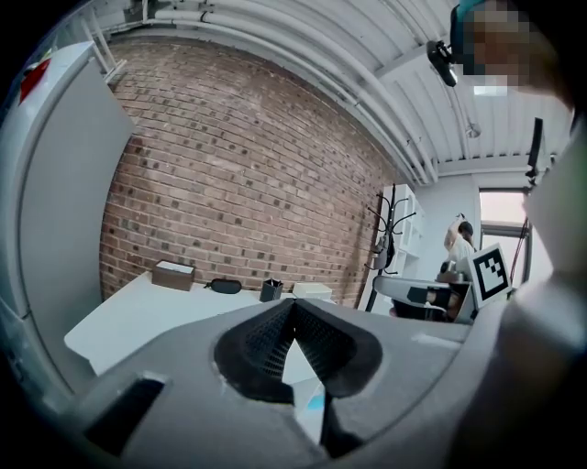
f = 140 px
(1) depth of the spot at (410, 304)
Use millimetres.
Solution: About 136 millimetres.
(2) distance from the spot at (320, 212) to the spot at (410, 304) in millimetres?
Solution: About 943 millimetres.
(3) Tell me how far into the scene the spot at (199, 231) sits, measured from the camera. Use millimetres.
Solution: About 673 millimetres.
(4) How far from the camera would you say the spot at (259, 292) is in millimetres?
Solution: About 813 millimetres.
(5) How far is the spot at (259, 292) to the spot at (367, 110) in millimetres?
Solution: About 1942 millimetres.
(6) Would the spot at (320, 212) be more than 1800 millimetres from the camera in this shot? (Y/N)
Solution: N.
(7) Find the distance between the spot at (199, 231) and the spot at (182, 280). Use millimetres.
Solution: About 273 millimetres.
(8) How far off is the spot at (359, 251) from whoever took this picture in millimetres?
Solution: About 1318 millimetres.
